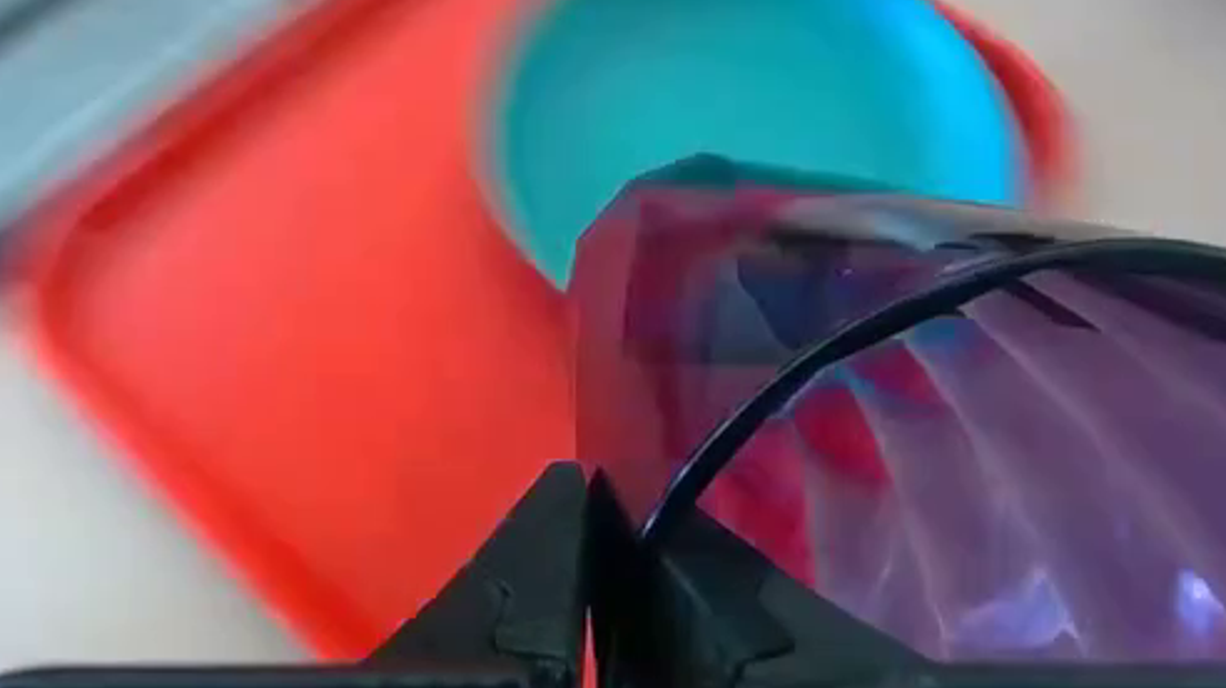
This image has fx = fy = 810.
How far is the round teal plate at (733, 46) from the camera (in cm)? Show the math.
Physical size ≈ 24.3 cm
Opposite edges: (495, 134), (970, 48)
Apparent size = √((970 - 495)² + (134 - 48)²) = 483 px
Depth = focal length · physical size / apparent size = 810 · 24.3 / 483 = 40.8 cm
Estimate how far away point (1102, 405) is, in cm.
11.1
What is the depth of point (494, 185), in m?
0.385
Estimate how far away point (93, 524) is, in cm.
35.6
